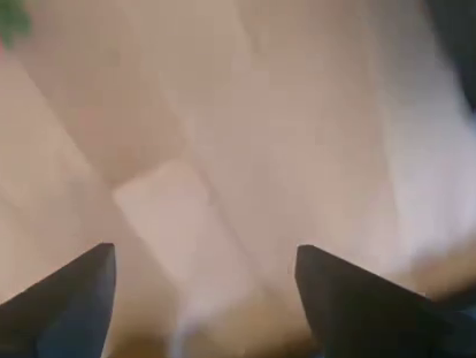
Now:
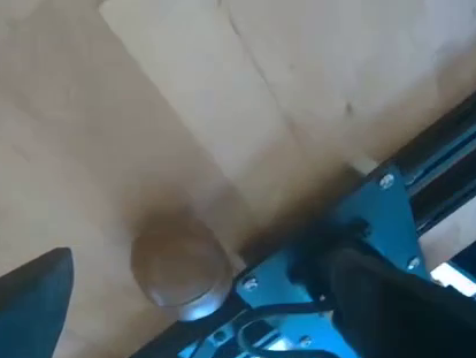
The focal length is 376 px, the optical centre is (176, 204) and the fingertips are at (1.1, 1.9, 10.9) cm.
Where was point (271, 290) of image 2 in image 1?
out of view
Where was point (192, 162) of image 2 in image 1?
[170, 301]
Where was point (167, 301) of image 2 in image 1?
out of view
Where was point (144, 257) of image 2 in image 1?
out of view
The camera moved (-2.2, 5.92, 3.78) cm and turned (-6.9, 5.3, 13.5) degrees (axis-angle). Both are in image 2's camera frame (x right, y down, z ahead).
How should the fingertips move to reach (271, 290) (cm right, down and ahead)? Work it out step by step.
In image 1: out of view, so can't triangulate
Depth by eye ≈ 23.7 cm
Right of the camera = (x - centre x) * depth / focal length = (271 - 176) * 23.7 / 376 = 6.0 cm
Down from the camera = (y - centre y) * depth / focal length = (290 - 204) * 23.7 / 376 = 5.4 cm
Offset = (right, down, depth) - fingertips = (6.0, 5.4, 23.7) - (1.1, 1.9, 10.9) = (4.9, 3.5, 12.8) cm
Between the fingers? no
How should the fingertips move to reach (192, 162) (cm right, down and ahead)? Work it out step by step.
In image 1: (170, 301)
Lens distortion: small
With the camera's turn undone = (170, 301) rotated by (6.9, -5.3, -13.5) degrees = (153, 257)
Parallax in y = 257 - 162 = 95 px
Pixels from centre = 257 - 204 = 53 px
Depth = (focal length * move down - pixels from centre * move ahead) / parallax = (376 * 5.92 - 53 * 3.78) / 95 = (2225.92 - 200.34) / 95 = 2025.58 / 95 = 21.3 cm
Right of the camera = (x - centre x) * depth / focal length = (192 - 176) * 21.3 / 376 = 0.9 cm
Down from the camera = (y - centre y) * depth / focal length = (162 - 204) * 21.3 / 376 = -2.4 cm
Offset = (right, down, depth) - fingertips = (0.9, -2.4, 21.3) - (1.1, 1.9, 10.9) = (-0.2, -4.3, 10.4) cm
Between the fingers? no
